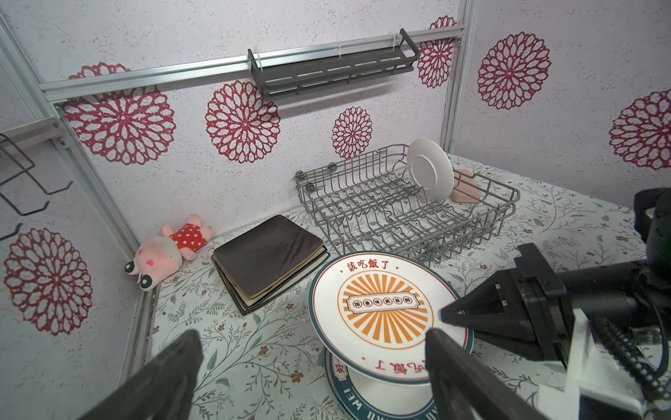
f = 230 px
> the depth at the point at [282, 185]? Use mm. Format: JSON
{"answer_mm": 792}
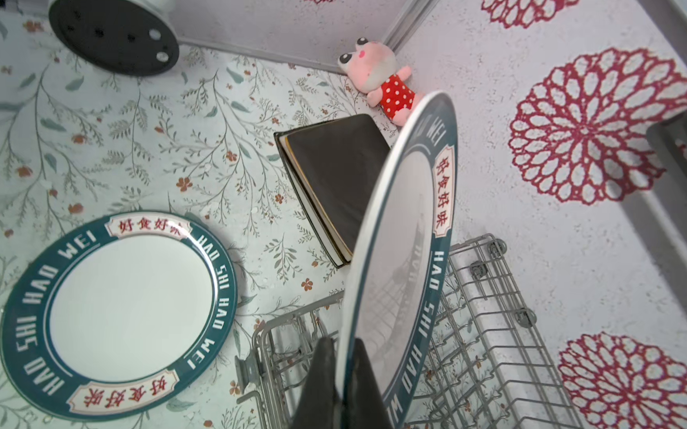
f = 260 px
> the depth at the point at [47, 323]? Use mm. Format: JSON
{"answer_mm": 234}
